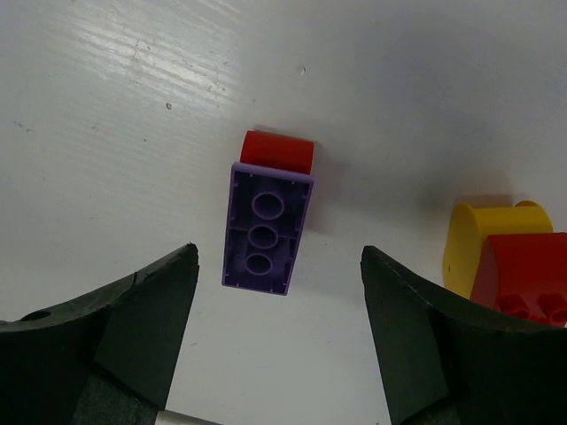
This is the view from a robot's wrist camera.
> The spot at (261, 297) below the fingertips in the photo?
Yes.
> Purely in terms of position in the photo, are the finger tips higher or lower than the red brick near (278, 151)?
Lower.
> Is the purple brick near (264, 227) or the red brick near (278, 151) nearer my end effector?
The purple brick.
